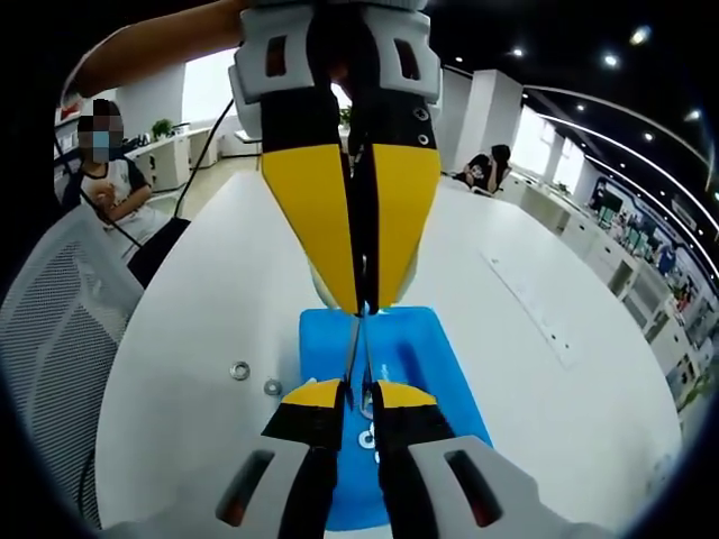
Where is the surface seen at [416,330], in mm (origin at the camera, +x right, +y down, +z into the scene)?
(53, 54, 222)

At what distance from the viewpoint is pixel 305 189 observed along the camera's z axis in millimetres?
57

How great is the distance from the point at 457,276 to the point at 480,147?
4.10 metres

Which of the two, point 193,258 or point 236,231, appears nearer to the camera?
point 193,258

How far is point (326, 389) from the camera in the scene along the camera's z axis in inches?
3.64

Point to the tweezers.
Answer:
(358, 336)

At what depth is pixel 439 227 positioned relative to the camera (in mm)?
499

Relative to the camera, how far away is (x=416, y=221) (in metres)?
0.07

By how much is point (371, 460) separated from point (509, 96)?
4.92m

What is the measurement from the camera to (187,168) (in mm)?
2511

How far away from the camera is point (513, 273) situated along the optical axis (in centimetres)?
40.4

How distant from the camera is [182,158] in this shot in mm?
2312

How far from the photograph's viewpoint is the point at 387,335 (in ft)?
0.73

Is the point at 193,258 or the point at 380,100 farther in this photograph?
the point at 193,258

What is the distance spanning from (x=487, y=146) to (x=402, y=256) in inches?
177.82

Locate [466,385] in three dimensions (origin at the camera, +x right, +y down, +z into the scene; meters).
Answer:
(0.078, 0.083, 0.152)

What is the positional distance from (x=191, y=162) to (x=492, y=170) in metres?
4.34
